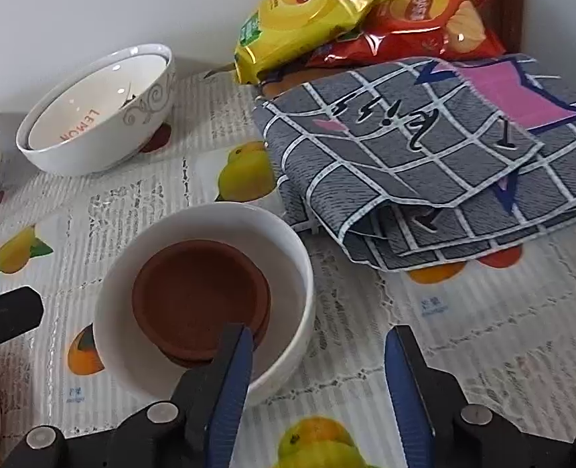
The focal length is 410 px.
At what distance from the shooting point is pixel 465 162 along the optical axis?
26.2 centimetres

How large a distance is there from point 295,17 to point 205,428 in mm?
381

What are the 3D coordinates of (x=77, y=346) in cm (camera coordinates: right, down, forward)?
(-15.6, 8.2, 26.8)

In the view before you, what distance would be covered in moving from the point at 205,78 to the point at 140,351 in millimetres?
376

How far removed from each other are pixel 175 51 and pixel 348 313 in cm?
41.3

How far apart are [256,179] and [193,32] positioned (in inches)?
10.59

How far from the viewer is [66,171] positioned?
14.25 inches

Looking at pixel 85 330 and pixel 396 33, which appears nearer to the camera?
pixel 85 330

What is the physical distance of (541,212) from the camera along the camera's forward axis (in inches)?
9.13

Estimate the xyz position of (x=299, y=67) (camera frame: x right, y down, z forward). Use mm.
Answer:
(11, -177, 415)

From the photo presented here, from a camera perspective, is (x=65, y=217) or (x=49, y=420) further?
(x=65, y=217)

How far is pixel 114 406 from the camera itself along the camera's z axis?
23.4 cm

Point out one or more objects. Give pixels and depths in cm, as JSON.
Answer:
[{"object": "large white bowl", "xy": [94, 136], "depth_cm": 33.1}, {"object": "folded checked cloth", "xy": [443, 157], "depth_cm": 27.0}, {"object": "brown saucer", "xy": [201, 290], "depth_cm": 22.0}]

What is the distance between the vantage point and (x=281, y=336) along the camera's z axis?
0.209m

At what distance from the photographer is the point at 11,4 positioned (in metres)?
0.375

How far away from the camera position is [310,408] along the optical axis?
8.33 inches

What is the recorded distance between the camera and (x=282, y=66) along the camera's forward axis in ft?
1.336

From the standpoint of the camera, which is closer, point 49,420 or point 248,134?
point 49,420
